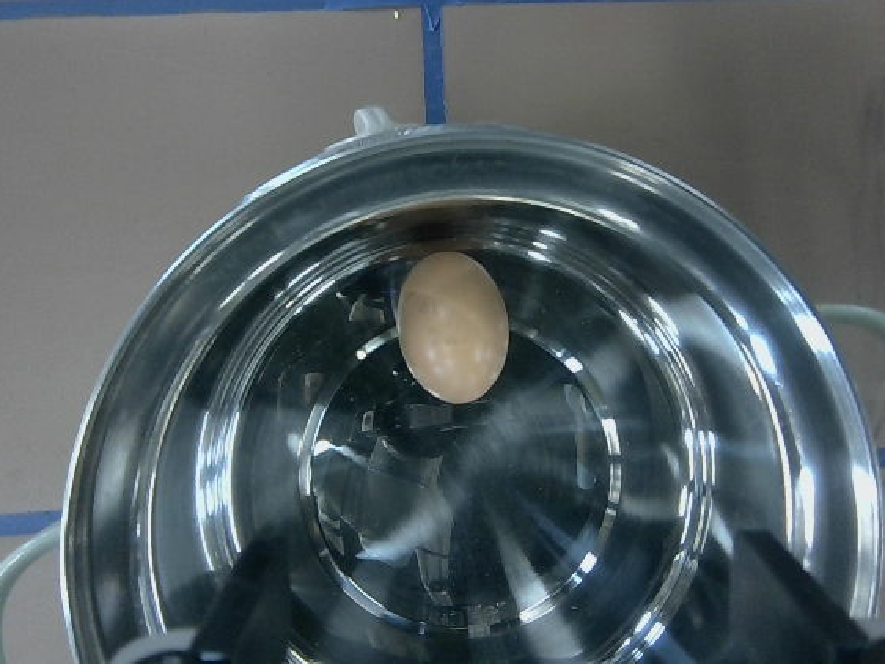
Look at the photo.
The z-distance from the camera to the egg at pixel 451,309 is 27 centimeters.
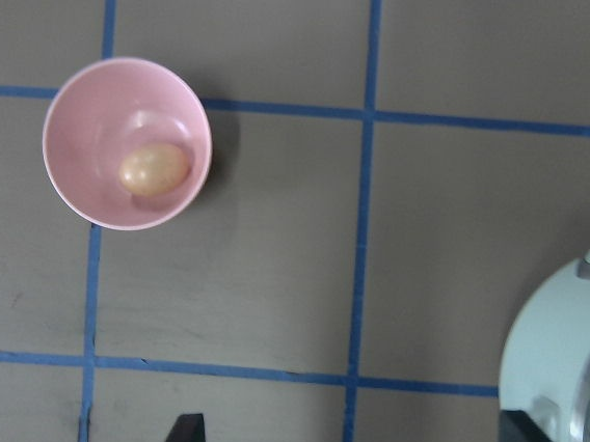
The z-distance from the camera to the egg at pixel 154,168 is 40 centimeters.
